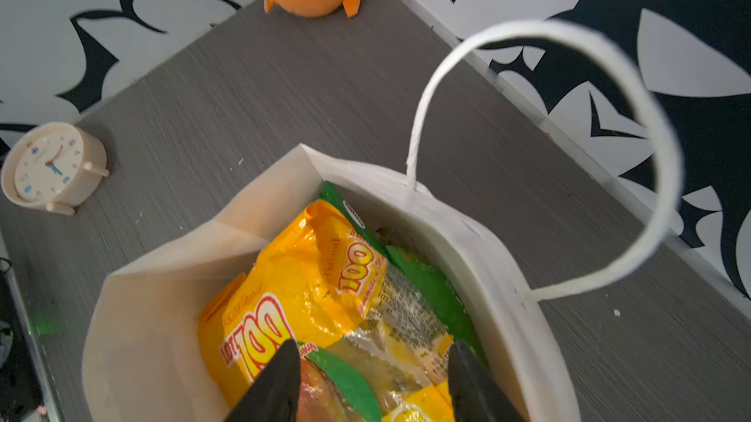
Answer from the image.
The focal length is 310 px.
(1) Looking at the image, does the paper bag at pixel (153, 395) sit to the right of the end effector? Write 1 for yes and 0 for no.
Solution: 0
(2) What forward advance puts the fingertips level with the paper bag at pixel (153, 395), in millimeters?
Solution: 36mm.
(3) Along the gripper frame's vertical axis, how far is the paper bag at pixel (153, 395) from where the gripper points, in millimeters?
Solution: Down 79mm.
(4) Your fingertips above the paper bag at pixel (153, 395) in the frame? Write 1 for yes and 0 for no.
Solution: 1.
